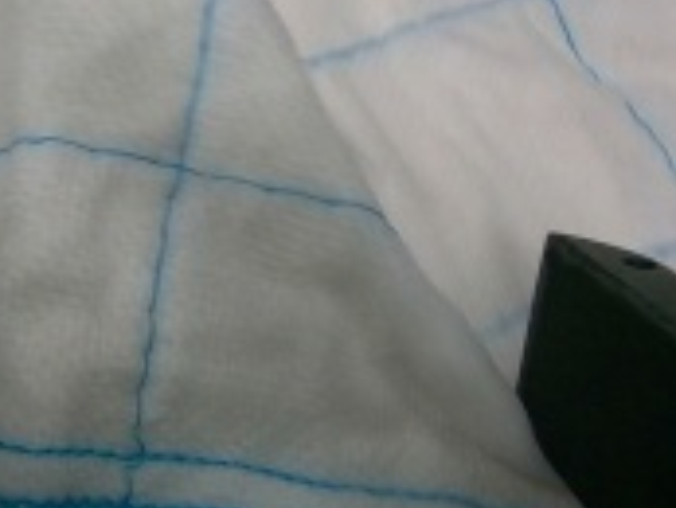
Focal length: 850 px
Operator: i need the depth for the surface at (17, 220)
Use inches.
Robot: 3.5 inches
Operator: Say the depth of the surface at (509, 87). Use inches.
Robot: 5.5 inches
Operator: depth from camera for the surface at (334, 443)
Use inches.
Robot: 3.6 inches
